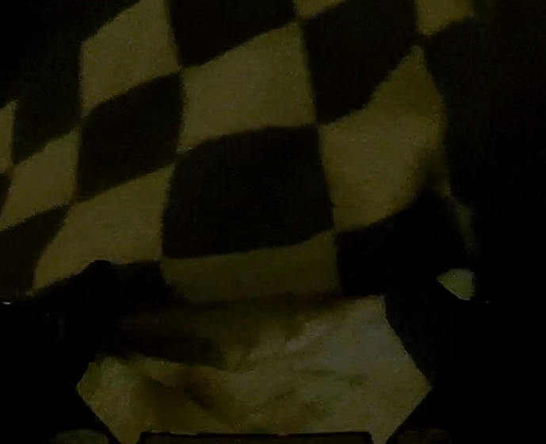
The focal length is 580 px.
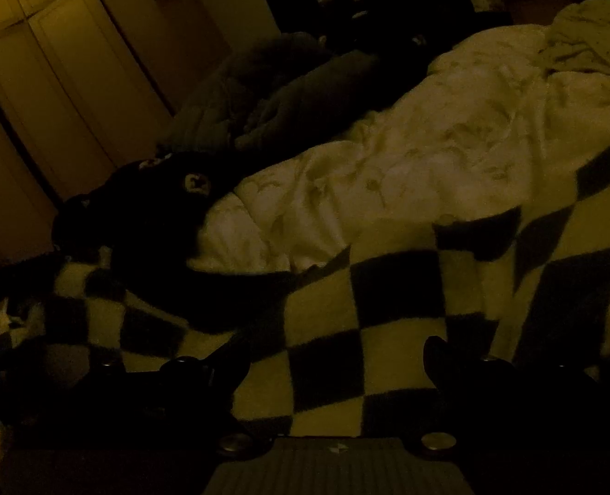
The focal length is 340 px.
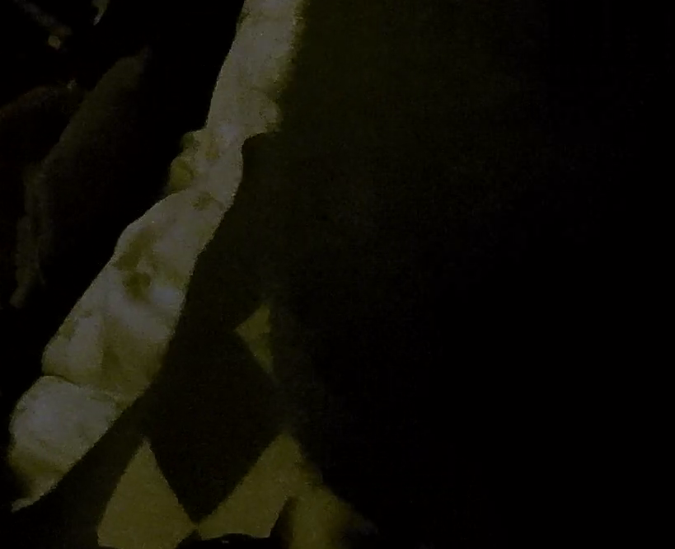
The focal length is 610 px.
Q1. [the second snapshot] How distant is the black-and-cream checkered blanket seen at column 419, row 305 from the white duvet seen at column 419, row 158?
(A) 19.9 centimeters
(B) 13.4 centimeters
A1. (A) 19.9 centimeters

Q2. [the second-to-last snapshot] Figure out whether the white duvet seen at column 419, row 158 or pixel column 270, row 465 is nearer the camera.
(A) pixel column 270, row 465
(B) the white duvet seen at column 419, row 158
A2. (A) pixel column 270, row 465

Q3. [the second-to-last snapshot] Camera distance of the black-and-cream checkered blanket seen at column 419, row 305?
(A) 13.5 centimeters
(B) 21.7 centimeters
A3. (B) 21.7 centimeters

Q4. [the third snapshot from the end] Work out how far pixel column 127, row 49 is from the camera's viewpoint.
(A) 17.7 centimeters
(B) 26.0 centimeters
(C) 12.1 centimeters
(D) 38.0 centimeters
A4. (B) 26.0 centimeters

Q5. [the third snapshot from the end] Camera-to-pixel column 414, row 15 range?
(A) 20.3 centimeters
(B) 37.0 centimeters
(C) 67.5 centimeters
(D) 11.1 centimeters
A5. (A) 20.3 centimeters

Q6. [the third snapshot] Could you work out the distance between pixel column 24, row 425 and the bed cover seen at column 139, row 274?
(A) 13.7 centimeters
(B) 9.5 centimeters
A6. (A) 13.7 centimeters

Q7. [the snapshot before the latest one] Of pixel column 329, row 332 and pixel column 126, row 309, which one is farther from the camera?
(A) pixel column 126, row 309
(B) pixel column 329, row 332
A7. (A) pixel column 126, row 309

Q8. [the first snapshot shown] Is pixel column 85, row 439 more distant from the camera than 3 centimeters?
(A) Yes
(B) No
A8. (A) Yes

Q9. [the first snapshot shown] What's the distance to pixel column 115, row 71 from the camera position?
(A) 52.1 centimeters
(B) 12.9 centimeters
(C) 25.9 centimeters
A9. (C) 25.9 centimeters

